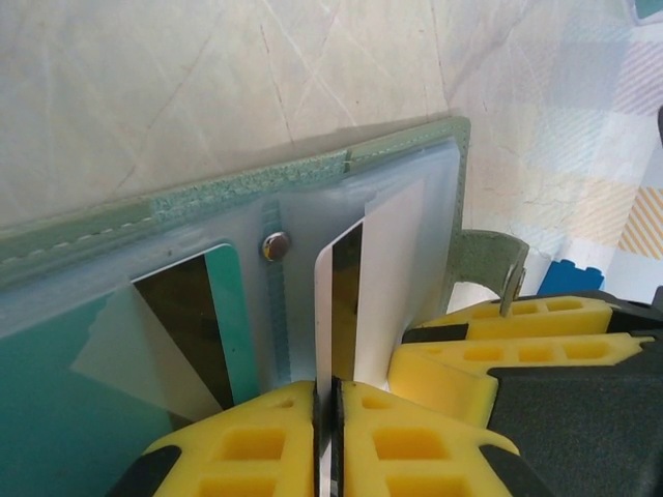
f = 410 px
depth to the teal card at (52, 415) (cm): 5.3
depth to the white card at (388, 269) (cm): 10.5
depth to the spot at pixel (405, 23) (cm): 9.6
